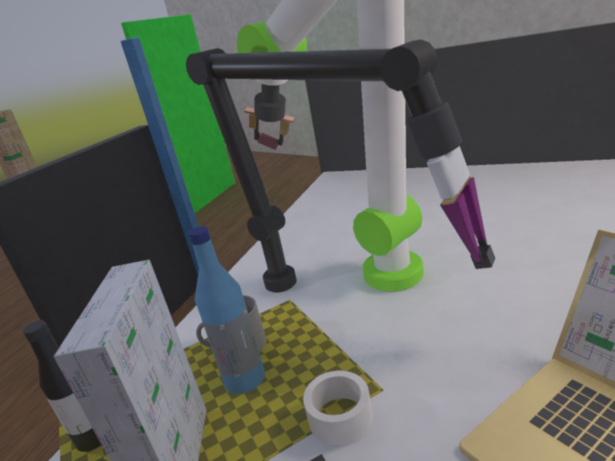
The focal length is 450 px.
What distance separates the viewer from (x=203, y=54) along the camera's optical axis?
86.5 centimetres

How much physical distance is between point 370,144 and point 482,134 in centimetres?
80.9

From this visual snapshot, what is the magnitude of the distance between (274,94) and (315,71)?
0.33m

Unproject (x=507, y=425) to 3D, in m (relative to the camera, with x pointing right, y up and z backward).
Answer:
(0.278, -0.270, -0.620)

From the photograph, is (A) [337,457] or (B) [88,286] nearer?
(A) [337,457]

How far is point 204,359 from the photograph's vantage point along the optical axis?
34.54 inches

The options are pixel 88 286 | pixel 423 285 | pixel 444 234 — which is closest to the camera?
pixel 423 285

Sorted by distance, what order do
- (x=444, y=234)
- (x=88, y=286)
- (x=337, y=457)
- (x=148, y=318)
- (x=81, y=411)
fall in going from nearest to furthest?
(x=148, y=318)
(x=337, y=457)
(x=81, y=411)
(x=444, y=234)
(x=88, y=286)

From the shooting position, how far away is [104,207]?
194.2cm

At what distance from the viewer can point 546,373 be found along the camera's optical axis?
2.255ft

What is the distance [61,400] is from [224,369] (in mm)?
246

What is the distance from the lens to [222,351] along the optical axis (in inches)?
29.10

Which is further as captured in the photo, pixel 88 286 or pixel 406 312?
pixel 88 286

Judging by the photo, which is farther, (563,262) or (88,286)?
(88,286)

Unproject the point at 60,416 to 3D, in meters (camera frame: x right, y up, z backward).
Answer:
(-0.383, -0.289, -0.693)

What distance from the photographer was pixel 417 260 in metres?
1.00

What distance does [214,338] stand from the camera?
730mm

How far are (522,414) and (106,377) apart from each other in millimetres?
550

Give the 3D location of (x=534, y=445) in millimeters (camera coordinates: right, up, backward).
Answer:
(298, -282, -587)

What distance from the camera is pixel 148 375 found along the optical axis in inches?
21.85

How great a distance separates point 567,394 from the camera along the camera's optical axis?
64.6 cm

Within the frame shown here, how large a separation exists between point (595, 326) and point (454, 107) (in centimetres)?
99.7

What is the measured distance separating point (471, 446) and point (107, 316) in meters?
0.50
